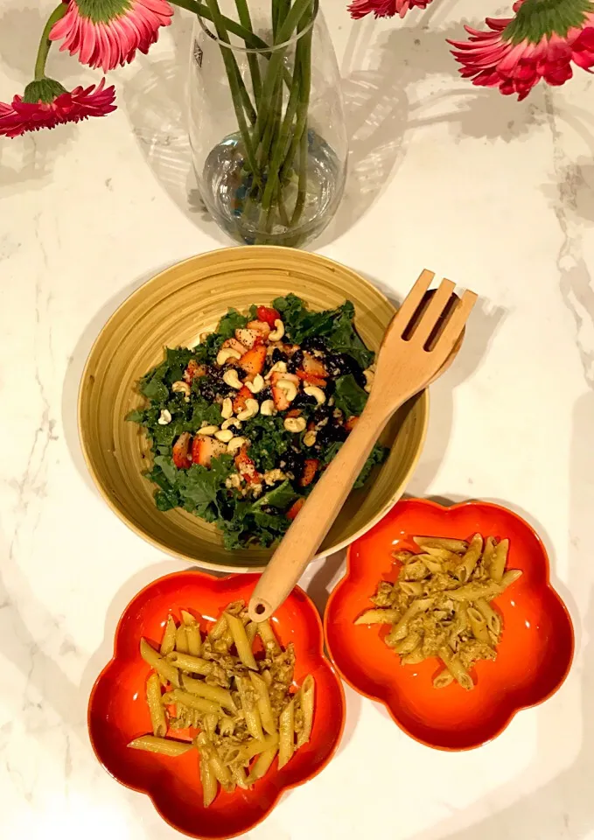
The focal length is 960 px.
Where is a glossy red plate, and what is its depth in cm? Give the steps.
Location: (494, 681)
Edge pixels: (352, 544), (541, 702)
Apparent size = √((541 − 352)² + (702 − 544)²) = 246 px
Actual size ≈ 19.8 cm
Depth = focal length × actual size ÷ apparent size = 960 × 19.8 ÷ 246 = 77.3 cm
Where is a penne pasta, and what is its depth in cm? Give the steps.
Location: (226, 700)
Edge pixels: (171, 616), (268, 768)
Apparent size = √((268 − 171)² + (768 − 616)²) = 180 px
Actual size ≈ 14.1 cm
Depth = focal length × actual size ÷ apparent size = 960 × 14.1 ÷ 180 = 75.2 cm
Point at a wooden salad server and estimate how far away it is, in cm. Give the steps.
Location: (388, 391)
Edge pixels: (255, 619), (451, 283)
Apparent size = √((451 − 255)² + (619 − 283)²) = 389 px
Actual size ≈ 28.9 cm
Depth = focal length × actual size ÷ apparent size = 960 × 28.9 ÷ 389 = 71.3 cm
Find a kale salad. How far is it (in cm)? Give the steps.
Location: (255, 416)
Edge pixels: (170, 509), (352, 304)
Apparent size = √((352 − 170)² + (509 − 304)²) = 274 px
Actual size ≈ 22.2 cm
Depth = focal length × actual size ÷ apparent size = 960 × 22.2 ÷ 274 = 77.8 cm
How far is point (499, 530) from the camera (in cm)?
78.8
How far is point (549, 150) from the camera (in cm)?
90.6
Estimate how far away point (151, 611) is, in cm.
77.5
